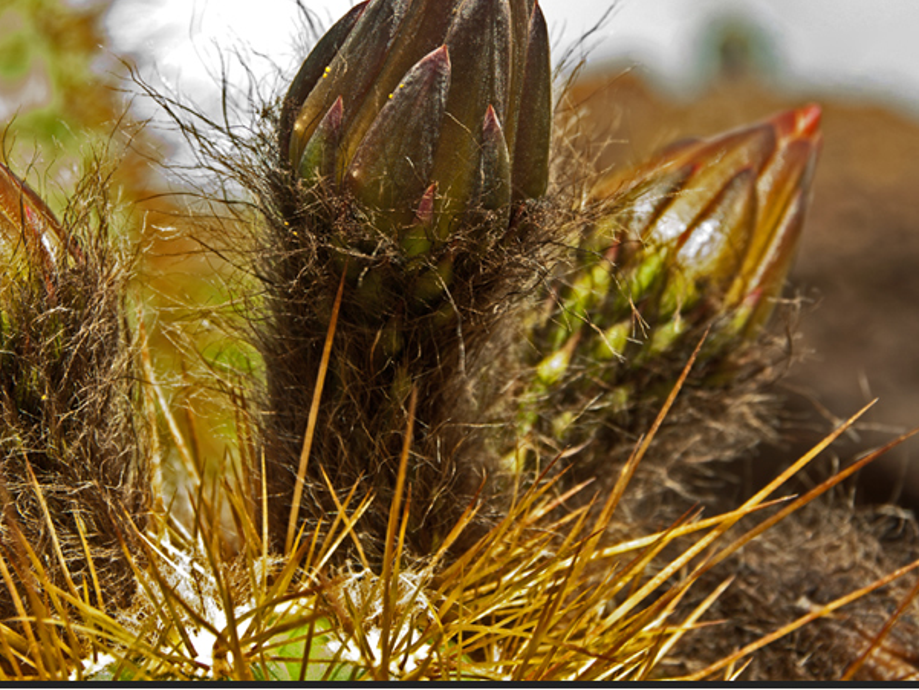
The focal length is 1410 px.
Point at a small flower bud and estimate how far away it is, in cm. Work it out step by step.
Pixel: (714, 228)
Edge pixels: (604, 326), (812, 106)
Size in the image = sqrt((812 - 604)^2 + (326 - 106)^2) = 303 px
True size ≈ 3.8 cm
Distance = focal length * true size / size in the image = 1410 * 3.8 / 303 = 17.7 cm
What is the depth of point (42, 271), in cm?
14.1
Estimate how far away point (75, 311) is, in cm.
14.4
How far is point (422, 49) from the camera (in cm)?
13.4
